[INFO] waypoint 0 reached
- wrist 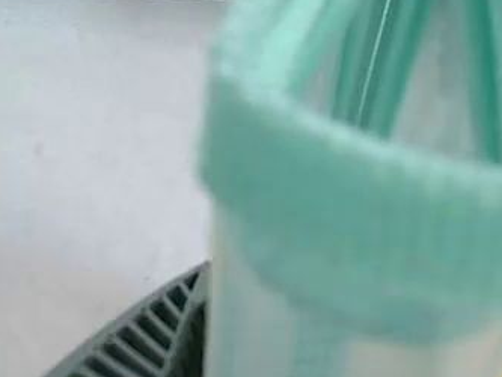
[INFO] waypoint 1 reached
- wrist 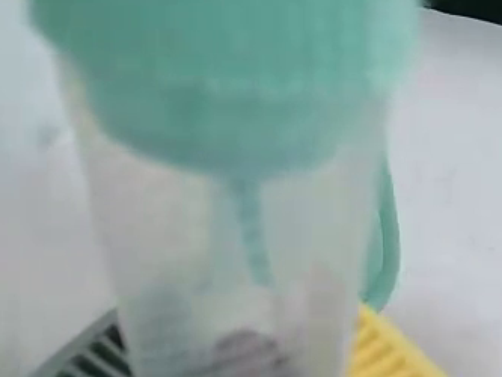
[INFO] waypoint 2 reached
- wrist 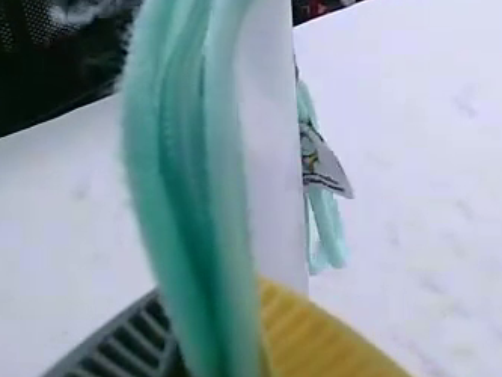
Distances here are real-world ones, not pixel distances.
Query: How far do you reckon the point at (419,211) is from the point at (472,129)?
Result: 92 millimeters
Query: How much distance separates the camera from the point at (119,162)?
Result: 463 millimeters
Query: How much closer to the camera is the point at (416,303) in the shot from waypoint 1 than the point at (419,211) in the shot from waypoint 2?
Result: 95 millimeters
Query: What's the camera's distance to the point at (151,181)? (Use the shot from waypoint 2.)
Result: 114 millimeters
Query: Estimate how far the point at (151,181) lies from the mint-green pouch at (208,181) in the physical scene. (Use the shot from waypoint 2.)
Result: 10 millimeters
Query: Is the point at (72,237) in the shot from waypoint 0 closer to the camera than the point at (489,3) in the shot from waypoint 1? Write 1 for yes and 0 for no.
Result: 1
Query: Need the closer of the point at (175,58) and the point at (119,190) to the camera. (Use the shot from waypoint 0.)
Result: the point at (119,190)
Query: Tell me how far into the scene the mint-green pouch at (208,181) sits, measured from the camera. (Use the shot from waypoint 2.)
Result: 115 millimeters
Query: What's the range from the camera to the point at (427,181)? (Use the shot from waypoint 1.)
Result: 352 millimeters
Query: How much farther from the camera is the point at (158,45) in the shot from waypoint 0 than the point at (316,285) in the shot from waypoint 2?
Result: 79 millimeters
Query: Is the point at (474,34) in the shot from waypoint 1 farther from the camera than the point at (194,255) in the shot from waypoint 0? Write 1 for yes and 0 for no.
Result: 1
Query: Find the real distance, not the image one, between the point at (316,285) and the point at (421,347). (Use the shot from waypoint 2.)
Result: 62 millimeters
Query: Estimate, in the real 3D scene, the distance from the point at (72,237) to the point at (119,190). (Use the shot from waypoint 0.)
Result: 36 millimeters
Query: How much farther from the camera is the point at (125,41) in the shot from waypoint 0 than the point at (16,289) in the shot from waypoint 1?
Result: 159 millimeters
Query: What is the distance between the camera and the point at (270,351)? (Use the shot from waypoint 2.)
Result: 111 millimeters
